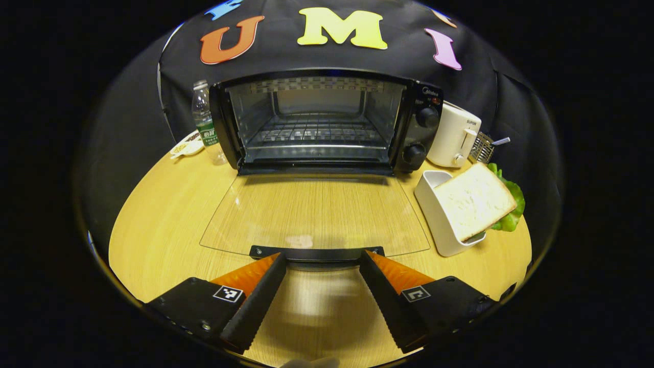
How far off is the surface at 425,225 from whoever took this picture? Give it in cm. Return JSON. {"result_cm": 19.9}
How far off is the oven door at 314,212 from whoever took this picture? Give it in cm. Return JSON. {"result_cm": 22.6}
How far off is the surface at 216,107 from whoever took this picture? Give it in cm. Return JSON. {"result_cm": 16.5}
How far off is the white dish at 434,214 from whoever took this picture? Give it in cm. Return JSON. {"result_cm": 18.0}
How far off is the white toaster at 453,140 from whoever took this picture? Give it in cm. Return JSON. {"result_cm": 24.0}
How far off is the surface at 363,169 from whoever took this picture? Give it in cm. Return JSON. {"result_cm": 25.8}
